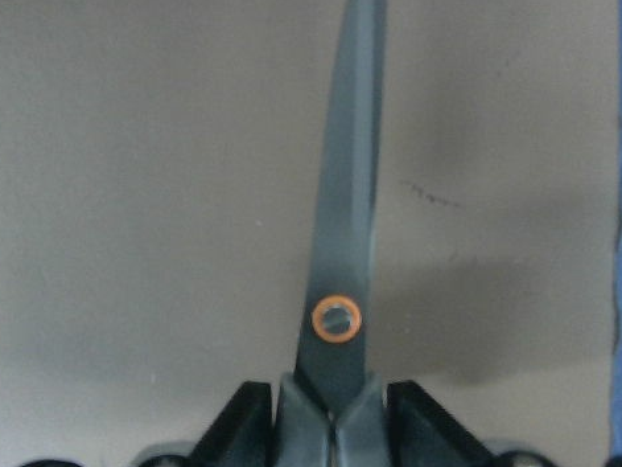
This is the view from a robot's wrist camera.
[request] distance camera the spot at pixel column 52, row 300
Answer in a sentence.
[reply] The distance between the lens and the spot at pixel column 52, row 300 is 17.0 cm.
[request] Please estimate how far the spot at pixel column 57, row 297 lies from the spot at pixel column 229, row 359. Answer in a sentence.
[reply] The estimated distance from the spot at pixel column 229, row 359 to the spot at pixel column 57, row 297 is 5.2 cm.
[request] I want to know how far the spot at pixel column 416, row 236 is from the camera. Answer in a sentence.
[reply] Measured from the camera, the spot at pixel column 416, row 236 is 16.5 cm away.
[request] Between the spot at pixel column 52, row 300 and the spot at pixel column 40, row 135, how far is it? Answer in a sentence.
[reply] The spot at pixel column 40, row 135 and the spot at pixel column 52, row 300 are 4.6 cm apart.
[request] Now find how far the spot at pixel column 416, row 236 is from the spot at pixel column 53, row 367. Answer in a sentence.
[reply] A string stretched from the spot at pixel column 53, row 367 to the spot at pixel column 416, row 236 would measure 11.1 cm.
[request] Let me know the depth of the spot at pixel column 229, row 359. Answer in a sentence.
[reply] In this image, the depth of the spot at pixel column 229, row 359 is roughly 17.5 cm.
[request] does the spot at pixel column 40, row 135 sit further than 30 cm away from the lens
[reply] no
